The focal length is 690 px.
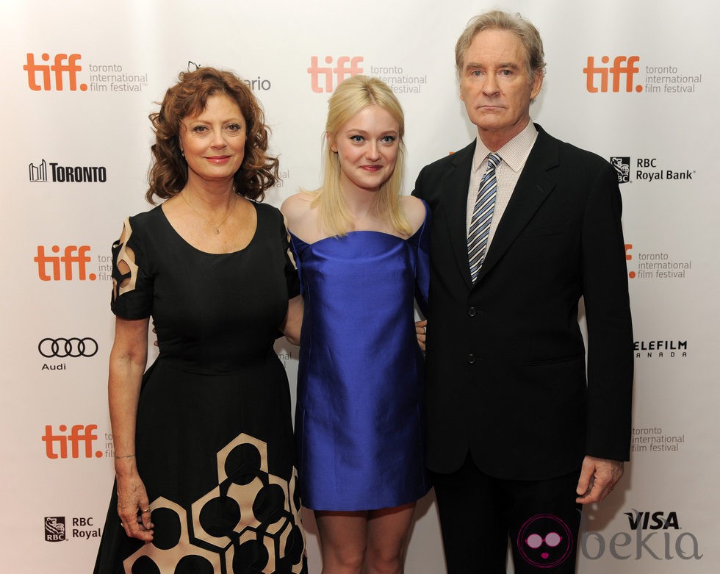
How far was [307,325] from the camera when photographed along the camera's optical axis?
2.03m

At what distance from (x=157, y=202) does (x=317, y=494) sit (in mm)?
1361

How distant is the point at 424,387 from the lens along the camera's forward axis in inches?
81.2

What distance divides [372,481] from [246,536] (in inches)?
14.8

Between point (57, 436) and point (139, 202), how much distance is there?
0.99m

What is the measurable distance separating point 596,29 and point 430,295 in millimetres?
1363

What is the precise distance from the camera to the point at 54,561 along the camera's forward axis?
2801mm

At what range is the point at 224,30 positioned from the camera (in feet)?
8.55

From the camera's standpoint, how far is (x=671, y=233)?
2729 millimetres

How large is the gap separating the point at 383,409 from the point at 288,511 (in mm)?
390

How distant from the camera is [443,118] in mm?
2693

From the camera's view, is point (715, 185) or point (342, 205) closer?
point (342, 205)

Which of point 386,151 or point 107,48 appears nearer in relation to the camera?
point 386,151

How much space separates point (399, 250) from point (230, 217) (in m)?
0.50

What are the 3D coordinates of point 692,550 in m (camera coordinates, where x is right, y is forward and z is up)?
(1.38, 2.87, -1.10)

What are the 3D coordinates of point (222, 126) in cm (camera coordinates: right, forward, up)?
(-38, 188, 44)

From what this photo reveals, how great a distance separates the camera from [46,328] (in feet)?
8.89

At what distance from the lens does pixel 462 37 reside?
201 cm

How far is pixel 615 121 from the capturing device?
2.68 meters

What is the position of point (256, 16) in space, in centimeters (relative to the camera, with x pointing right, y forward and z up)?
(-39, 260, 102)

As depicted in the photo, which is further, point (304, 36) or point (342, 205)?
point (304, 36)
